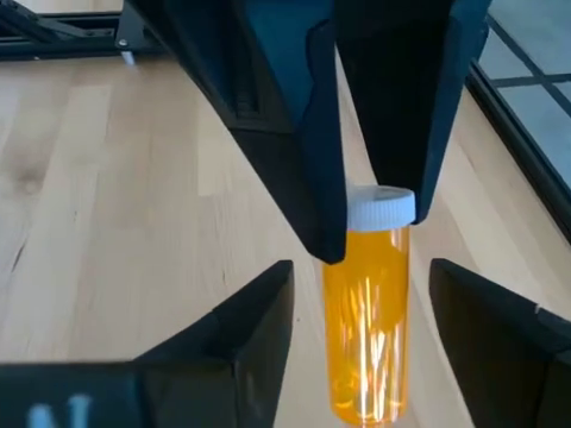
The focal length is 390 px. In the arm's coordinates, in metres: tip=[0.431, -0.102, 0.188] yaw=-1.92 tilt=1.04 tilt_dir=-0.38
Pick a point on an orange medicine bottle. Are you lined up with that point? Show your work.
Orange medicine bottle: at (366, 312)
Where the gripper would land, going straight down: (370, 274)
Error right in the image ≈ -0.002 m
Error up in the image ≈ -0.014 m
Image right, in the arm's axes = (cos(yaw), sin(yaw)) = (cos(-1.92), sin(-1.92)) = (-0.342, -0.940)
Image up, in the arm's axes = (-sin(yaw), cos(yaw)) = (0.940, -0.342)
Move = error right · image right + error up · image up = -0.002 · (-0.342, -0.940) + (-0.014) · (0.940, -0.342) = (-0.012, 0.007) m
Goal = tip + move = (0.431, -0.102) + (-0.012, 0.007) = (0.419, -0.095) m
Length of the move = √((-0.012)² + 0.007²) = 0.014 m
Lined up (within 0.02 m)? 0.014 < 0.02, so yes
